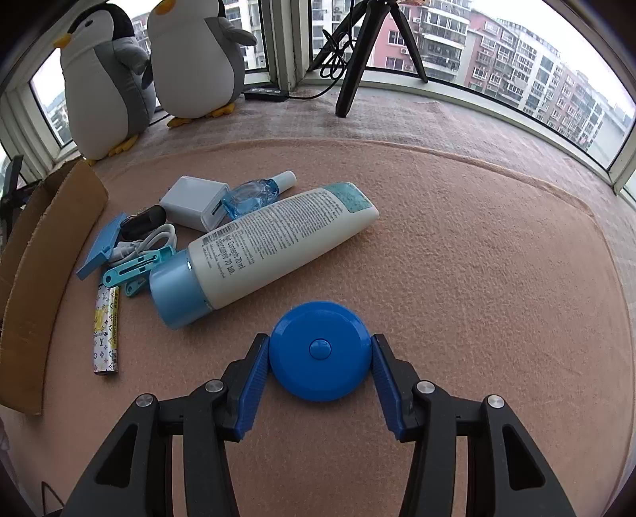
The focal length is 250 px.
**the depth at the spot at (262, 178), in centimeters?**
It's roughly 18.5 centimeters from the lens.

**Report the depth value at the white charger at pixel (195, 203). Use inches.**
5.7 inches.

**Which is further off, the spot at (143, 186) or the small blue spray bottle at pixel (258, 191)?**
Looks like the spot at (143, 186).

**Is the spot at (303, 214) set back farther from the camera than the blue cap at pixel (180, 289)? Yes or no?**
Yes.

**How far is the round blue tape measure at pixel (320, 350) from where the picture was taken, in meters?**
Roughly 0.108 meters.

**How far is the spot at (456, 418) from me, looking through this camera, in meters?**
It's roughly 0.062 meters from the lens.

